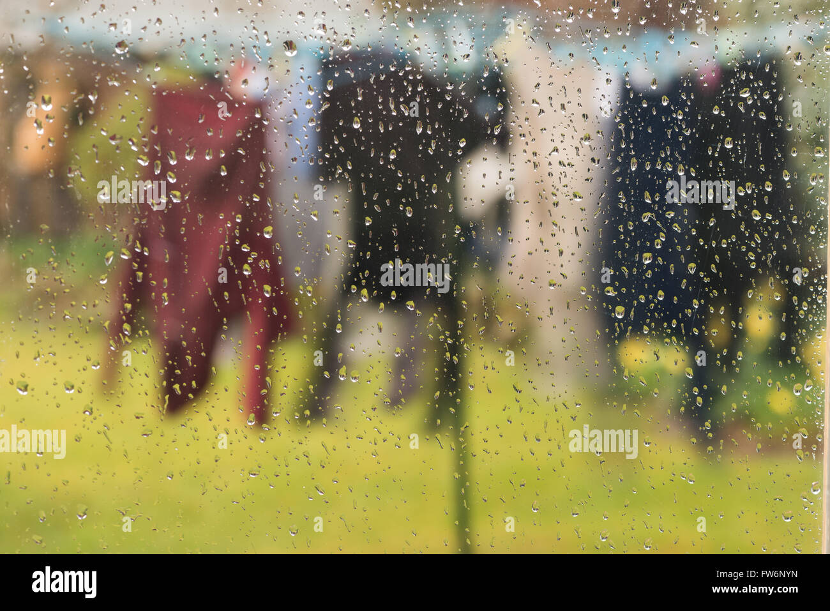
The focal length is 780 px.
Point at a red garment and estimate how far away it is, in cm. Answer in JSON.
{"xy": [206, 244], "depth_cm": 188.0}
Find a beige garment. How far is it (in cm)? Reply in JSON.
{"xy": [555, 203], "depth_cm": 188.6}
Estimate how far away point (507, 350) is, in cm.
191.0
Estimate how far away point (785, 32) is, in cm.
186.5
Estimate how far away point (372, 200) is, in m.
1.886
